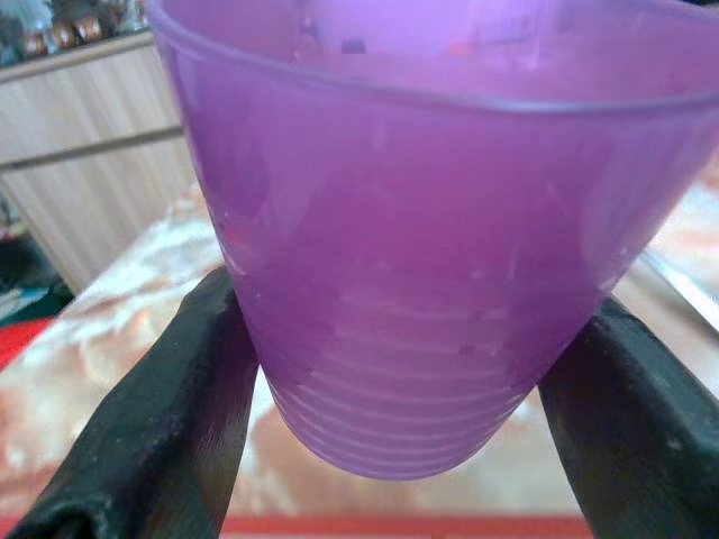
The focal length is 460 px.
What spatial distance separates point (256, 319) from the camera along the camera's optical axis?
2.69 inches

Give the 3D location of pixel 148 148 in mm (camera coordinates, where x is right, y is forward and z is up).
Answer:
(-450, 958, 248)

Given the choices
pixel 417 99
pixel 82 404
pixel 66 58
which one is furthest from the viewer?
pixel 66 58

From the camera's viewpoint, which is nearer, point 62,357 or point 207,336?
point 207,336

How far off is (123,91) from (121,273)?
0.69 metres

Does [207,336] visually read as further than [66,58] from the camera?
No

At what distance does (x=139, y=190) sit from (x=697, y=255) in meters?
1.05

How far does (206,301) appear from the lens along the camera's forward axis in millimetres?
72

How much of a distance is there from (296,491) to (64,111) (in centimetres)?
104.3

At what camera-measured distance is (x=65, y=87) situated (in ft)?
2.95

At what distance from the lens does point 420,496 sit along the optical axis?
0.15 meters

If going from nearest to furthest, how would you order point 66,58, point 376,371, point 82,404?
point 376,371, point 82,404, point 66,58

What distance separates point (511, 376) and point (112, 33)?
44.52 inches

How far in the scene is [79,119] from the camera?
3.072 feet

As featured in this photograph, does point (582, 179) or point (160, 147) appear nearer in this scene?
point (582, 179)

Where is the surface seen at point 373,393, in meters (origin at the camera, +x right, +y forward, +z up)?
(0.002, 0.066, -0.019)

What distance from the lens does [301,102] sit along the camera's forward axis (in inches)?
1.75

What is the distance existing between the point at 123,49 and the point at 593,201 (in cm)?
100.7

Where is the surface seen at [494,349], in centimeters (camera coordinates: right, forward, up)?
(1.8, 6.0, -1.1)

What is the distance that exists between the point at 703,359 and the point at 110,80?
1.02 meters

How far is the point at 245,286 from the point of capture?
0.06 m

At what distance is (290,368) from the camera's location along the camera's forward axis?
0.235 ft

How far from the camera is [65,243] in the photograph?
115.0 cm
